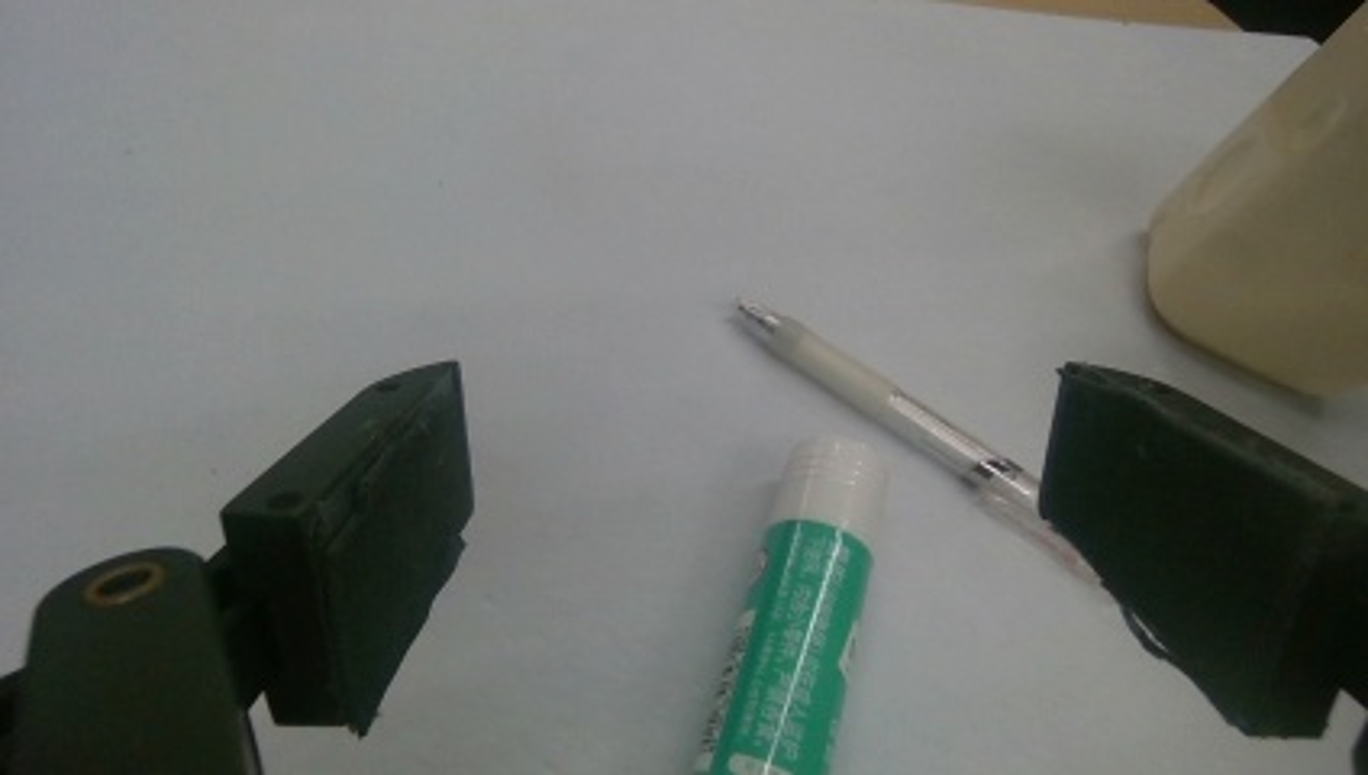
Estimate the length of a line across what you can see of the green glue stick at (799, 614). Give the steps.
Real size ~ 2.2 cm
Edge pixels: (751, 600), (856, 632)
Size in pixels = sqrt((856 - 751)**2 + (632 - 600)**2) = 110 px
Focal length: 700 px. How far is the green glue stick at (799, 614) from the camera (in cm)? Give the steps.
Distance = focal length * real size / size in pixels = 700 * 2.2 / 110 = 14.0 cm
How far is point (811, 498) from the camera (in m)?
0.159
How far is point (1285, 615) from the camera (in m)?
0.064
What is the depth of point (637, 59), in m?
0.285
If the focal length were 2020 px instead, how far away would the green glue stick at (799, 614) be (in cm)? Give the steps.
Distance = focal length * real size / size in pixels = 2020 * 2.2 / 110 = 40.4 cm
